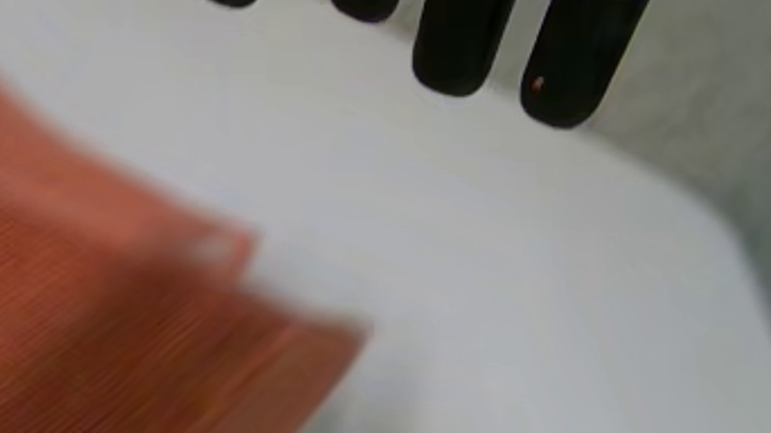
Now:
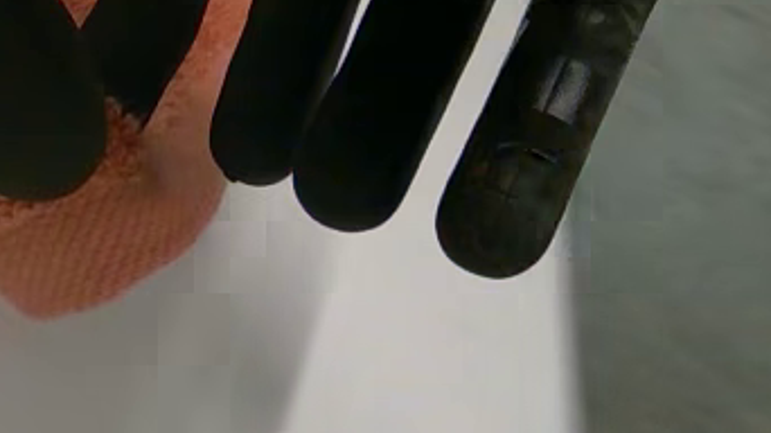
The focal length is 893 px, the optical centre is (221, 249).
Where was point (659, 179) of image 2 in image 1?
out of view
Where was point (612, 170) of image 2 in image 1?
out of view
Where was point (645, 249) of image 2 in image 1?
out of view
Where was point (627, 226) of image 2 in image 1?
out of view
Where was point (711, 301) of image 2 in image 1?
out of view
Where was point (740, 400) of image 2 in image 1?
out of view
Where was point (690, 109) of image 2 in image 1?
out of view
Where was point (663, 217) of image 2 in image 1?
out of view
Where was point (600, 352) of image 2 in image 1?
out of view
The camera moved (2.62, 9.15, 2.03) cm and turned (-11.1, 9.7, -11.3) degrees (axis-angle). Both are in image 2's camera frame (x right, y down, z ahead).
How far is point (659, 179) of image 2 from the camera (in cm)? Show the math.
Match in image 1: out of view, so can't triangulate
Estimated depth ~ 67.1 cm
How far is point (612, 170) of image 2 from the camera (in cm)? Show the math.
Match in image 1: out of view, so can't triangulate
Estimated depth ~ 67.7 cm
